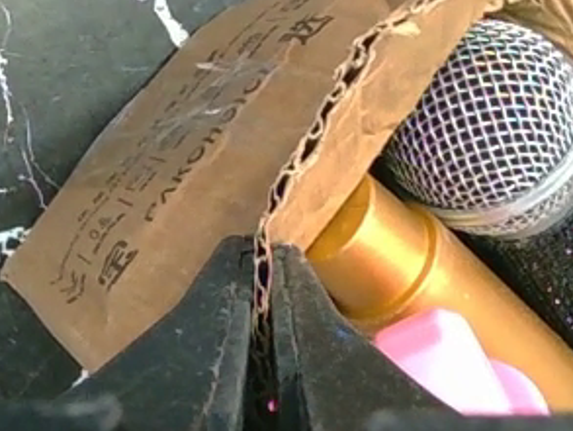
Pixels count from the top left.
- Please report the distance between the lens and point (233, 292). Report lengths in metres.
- It's roughly 0.115 m from the lens.
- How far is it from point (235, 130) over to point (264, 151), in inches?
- About 0.5 in apart.
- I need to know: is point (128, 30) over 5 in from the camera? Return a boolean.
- True
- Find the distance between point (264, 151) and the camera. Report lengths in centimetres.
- The camera is 15.7 cm from point (264, 151).
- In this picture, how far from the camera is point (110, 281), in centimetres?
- Maybe 17.0 cm.
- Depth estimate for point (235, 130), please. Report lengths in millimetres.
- Around 168 mm.
